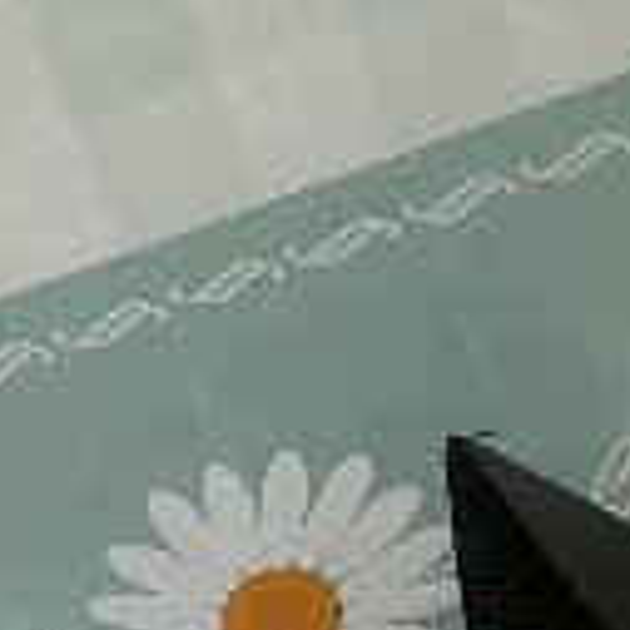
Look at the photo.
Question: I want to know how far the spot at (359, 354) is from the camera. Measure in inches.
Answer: 13.8 in.

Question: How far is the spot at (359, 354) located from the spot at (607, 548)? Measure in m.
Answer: 0.255 m.

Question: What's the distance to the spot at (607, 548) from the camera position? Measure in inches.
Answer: 3.7 in.

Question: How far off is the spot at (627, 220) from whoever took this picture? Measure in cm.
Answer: 34.6 cm.

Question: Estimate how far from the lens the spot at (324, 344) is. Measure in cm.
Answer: 34.7 cm.

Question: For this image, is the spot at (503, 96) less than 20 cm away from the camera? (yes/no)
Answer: No.

